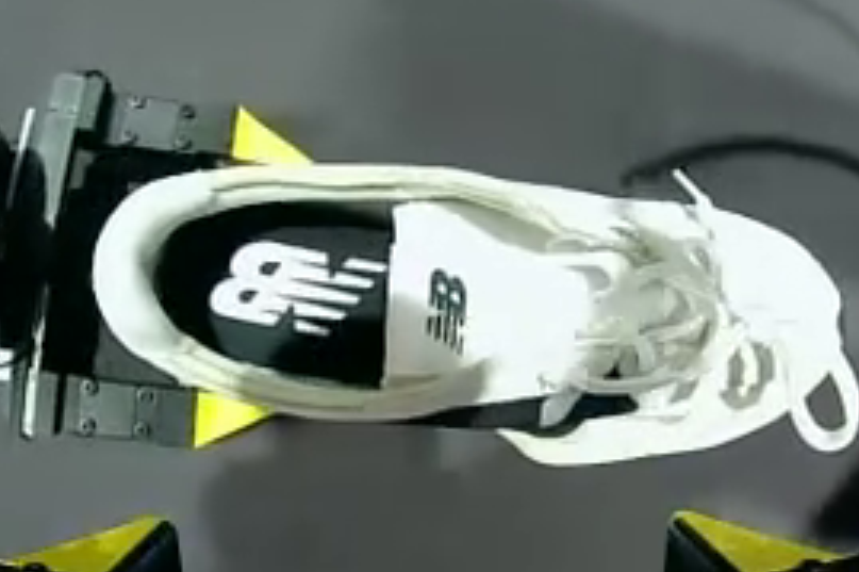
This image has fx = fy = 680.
> Where is the shoe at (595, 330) located with respect to the camera? Answer as x, y, z in mm, with axes x right, y down, z forward.
(58, 14, 215)
> What translation vector, in mm, points from the camera to the pale tongue? Axes: x right, y down, z forward.
(34, 7, 213)
